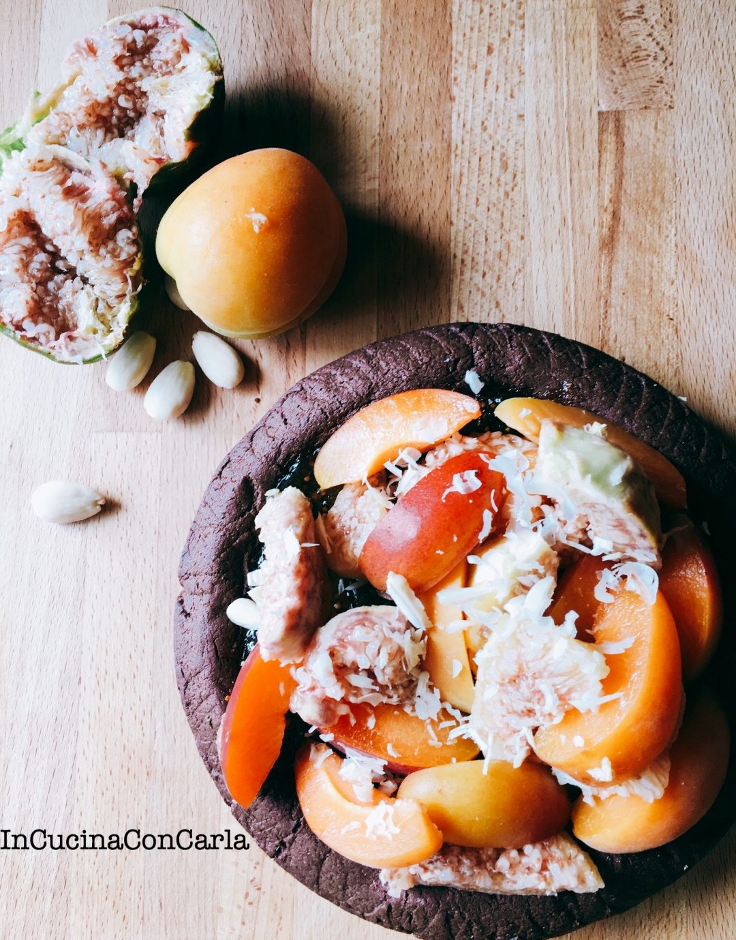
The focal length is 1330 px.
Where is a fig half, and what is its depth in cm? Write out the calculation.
Pixel: (136, 95)
Edge pixels: (71, 149), (206, 31)
Size in the image = sqrt((206 - 71)^2 + (149 - 31)^2) = 179 px
True size: about 5.5 cm
Depth = focal length * true size / size in the image = 1330 * 5.5 / 179 = 40.9 cm
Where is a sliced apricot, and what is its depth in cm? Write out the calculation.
Pixel: (615, 434)
Edge pixels: (506, 399), (684, 481)
Size in the image = sqrt((684 - 506)^2 + (481 - 399)^2) = 196 px
True size: about 5.1 cm
Depth = focal length * true size / size in the image = 1330 * 5.1 / 196 = 34.6 cm
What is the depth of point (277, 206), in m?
0.378
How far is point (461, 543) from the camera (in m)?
0.335
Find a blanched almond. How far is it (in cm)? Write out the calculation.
Pixel: (65, 502)
Edge pixels: (31, 501), (103, 502)
Size in the image = sqrt((103 - 31)^2 + (502 - 501)^2) = 72 px
True size: about 2.3 cm
Depth = focal length * true size / size in the image = 1330 * 2.3 / 72 = 42.5 cm
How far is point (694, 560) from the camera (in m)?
0.340
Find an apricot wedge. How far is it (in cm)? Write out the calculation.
Pixel: (634, 693)
Edge pixels: (589, 783), (662, 595)
Size in the image = sqrt((662 - 589)^2 + (783 - 595)^2) = 202 px
True size: about 4.9 cm
Depth = focal length * true size / size in the image = 1330 * 4.9 / 202 = 32.3 cm
